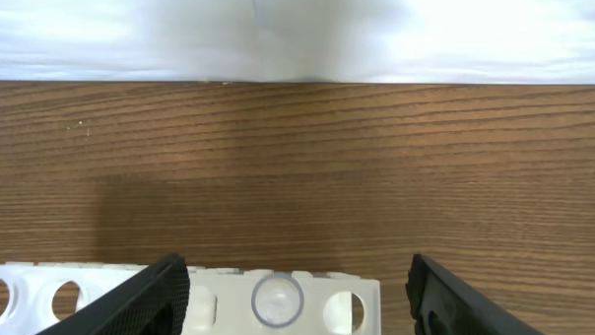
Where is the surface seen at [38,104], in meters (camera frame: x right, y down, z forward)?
(-0.212, -0.051, 0.264)

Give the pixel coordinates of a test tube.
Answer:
(277,300)

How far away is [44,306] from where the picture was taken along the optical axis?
0.137 metres

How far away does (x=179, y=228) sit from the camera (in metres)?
0.233

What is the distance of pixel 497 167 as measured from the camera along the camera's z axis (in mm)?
253

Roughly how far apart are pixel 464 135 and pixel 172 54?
0.779ft

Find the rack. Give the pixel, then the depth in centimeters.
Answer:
[308,284], 13.6 centimeters

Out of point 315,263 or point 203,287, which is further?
point 315,263

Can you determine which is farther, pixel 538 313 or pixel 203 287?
pixel 538 313

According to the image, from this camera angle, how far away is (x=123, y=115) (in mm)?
262

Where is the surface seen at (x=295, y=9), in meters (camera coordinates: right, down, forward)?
(-0.002, -0.100, 0.206)

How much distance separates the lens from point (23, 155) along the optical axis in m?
0.251

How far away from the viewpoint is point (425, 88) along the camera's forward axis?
27.3cm

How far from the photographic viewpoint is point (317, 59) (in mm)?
249

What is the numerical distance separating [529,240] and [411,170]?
9.9 centimetres

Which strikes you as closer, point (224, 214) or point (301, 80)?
point (224, 214)

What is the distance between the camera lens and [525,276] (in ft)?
0.751

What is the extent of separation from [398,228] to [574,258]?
130 mm

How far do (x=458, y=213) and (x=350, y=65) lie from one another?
0.461ft
